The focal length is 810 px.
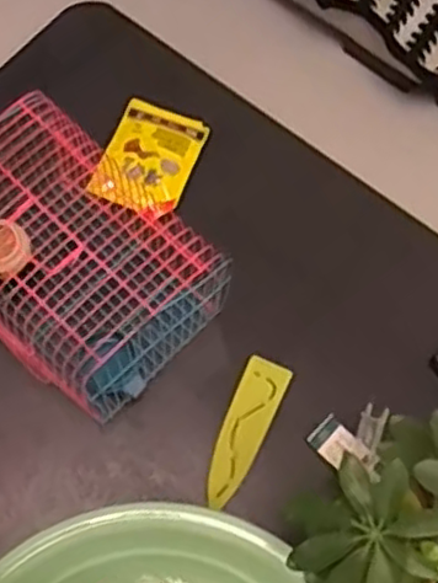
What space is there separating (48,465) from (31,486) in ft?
0.082

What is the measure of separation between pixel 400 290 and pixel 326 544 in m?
0.409

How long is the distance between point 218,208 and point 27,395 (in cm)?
34.2

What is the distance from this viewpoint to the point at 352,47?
4.671ft

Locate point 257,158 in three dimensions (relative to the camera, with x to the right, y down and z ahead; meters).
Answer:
(0.045, -0.160, 0.988)

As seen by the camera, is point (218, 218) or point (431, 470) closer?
point (431, 470)

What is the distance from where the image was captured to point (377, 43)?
53.13 inches

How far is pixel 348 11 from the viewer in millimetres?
1324

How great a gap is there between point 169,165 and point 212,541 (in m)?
0.420

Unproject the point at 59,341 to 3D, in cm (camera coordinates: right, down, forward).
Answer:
(-15.6, 4.9, 77.7)

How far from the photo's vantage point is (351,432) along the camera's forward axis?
795 mm

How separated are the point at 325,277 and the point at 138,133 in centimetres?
25.6

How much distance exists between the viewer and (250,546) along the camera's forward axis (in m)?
0.610

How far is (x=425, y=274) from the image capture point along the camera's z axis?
2.844 ft

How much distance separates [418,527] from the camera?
499 mm

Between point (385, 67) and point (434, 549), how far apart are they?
3.440 ft

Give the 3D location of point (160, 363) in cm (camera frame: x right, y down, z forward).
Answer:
(-5.5, 6.8, 74.9)

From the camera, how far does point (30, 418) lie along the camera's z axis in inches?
30.12

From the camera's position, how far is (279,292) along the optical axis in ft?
2.929
